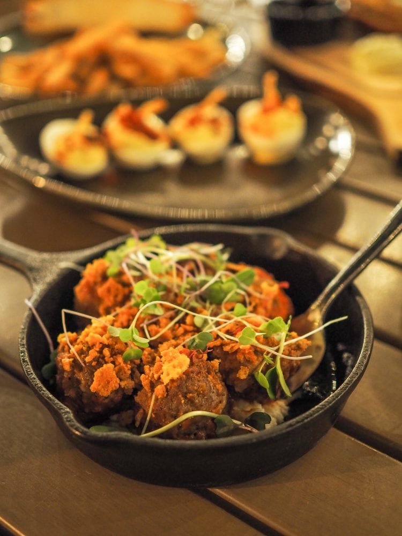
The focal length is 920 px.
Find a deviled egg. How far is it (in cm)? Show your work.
Pixel: (271, 124)
Edge pixels: (271, 71), (272, 164)
Size in the image = √((272 - 271)² + (164 - 71)²) = 93 px
True size ≈ 6.4 cm
Depth = focal length · true size / size in the image = 920 · 6.4 / 93 = 63.3 cm
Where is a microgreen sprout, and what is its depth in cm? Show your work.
Pixel: (219, 421)
Edge pixels: (141, 434), (269, 421)
Size in the image = √((269 - 141)² + (434 - 421)²) = 129 px
True size ≈ 5.2 cm
Depth = focal length · true size / size in the image = 920 · 5.2 / 129 = 37.1 cm
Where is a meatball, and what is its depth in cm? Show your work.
Pixel: (95, 371)
Edge pixels: (87, 326), (103, 415)
Size in the image = √((103 - 87)² + (415 - 326)²) = 90 px
True size ≈ 3.8 cm
Depth = focal length · true size / size in the image = 920 · 3.8 / 90 = 38.8 cm
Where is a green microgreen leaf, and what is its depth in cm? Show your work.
Pixel: (282, 378)
Edge pixels: (276, 356), (288, 396)
Size in the image = √((288 - 276)² + (396 - 356)²) = 42 px
True size ≈ 1.7 cm
Depth = focal length · true size / size in the image = 920 · 1.7 / 42 = 37.2 cm
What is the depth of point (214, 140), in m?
0.63
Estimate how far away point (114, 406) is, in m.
0.39
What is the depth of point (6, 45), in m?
0.86
